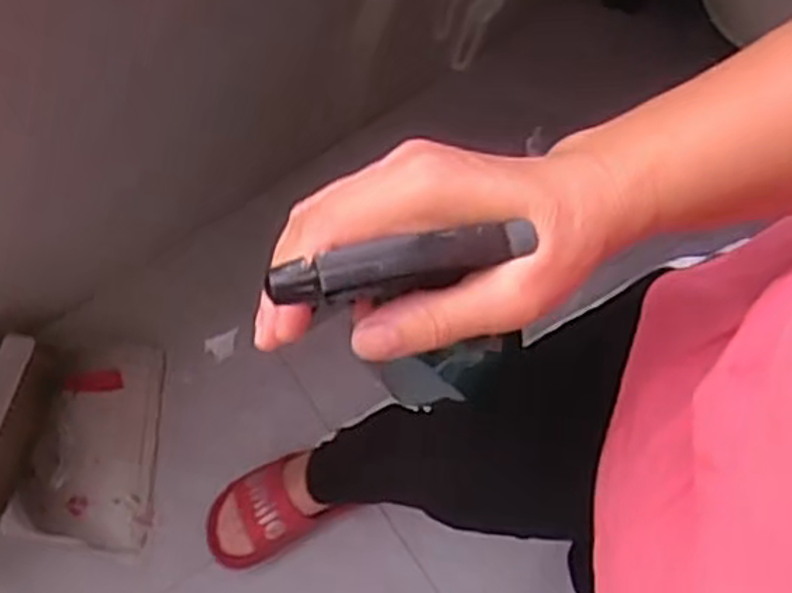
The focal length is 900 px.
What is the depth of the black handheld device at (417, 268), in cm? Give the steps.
Endpoints: (265, 296), (537, 237)
True span ≈ 9.3 cm
Span in pixels = √((537 − 265)² + (296 − 237)²) = 278 px
Depth = focal length × true span ÷ span in pixels = 900 × 9.3 ÷ 278 = 30.1 cm
